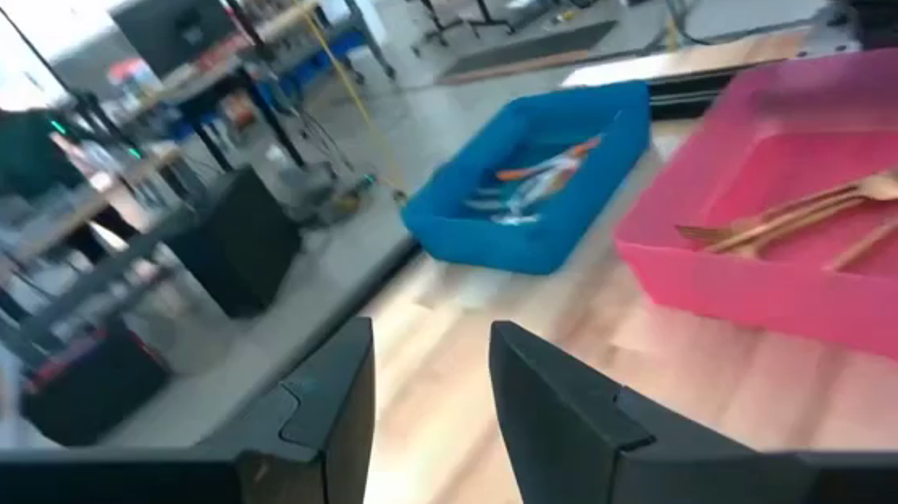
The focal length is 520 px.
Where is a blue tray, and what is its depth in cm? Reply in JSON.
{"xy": [511, 231], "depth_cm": 46.4}
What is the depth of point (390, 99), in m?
4.583
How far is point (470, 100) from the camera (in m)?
3.599
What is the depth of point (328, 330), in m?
0.573
